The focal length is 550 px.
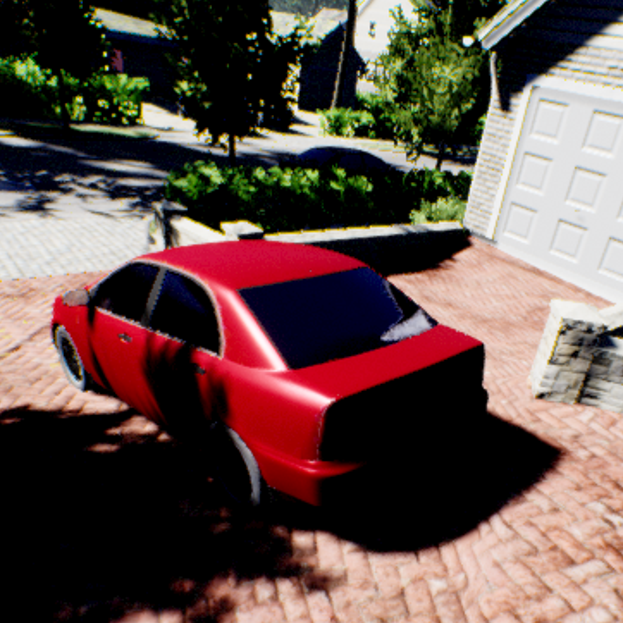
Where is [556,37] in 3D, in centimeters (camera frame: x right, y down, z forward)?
(426, -465, 974)

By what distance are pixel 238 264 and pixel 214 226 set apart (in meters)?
7.83

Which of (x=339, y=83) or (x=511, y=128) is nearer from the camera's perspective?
(x=511, y=128)

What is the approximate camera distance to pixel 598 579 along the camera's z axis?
10.2ft

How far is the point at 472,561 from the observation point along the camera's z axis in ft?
10.7

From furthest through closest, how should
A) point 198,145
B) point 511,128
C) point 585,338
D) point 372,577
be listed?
1. point 198,145
2. point 511,128
3. point 585,338
4. point 372,577

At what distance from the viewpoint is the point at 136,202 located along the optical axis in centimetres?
1600

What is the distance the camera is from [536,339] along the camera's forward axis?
723 centimetres

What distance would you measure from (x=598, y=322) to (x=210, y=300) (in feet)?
11.1

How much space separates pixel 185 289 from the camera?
433cm

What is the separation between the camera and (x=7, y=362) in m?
6.95

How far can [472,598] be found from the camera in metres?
2.98

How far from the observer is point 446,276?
10424 mm

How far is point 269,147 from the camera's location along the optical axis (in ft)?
88.5

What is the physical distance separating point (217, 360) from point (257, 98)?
11994mm

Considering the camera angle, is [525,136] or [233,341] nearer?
[233,341]

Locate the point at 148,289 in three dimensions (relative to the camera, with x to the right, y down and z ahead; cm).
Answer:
(-126, -13, 473)

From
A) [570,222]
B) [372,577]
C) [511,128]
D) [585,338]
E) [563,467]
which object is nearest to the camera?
[372,577]

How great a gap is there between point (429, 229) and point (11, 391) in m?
7.59

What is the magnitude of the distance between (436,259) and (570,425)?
260 inches

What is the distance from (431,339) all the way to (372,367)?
2.25ft

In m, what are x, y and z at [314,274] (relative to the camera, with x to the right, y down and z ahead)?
(0.04, -0.25, 4.25)

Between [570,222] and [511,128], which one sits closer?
[570,222]
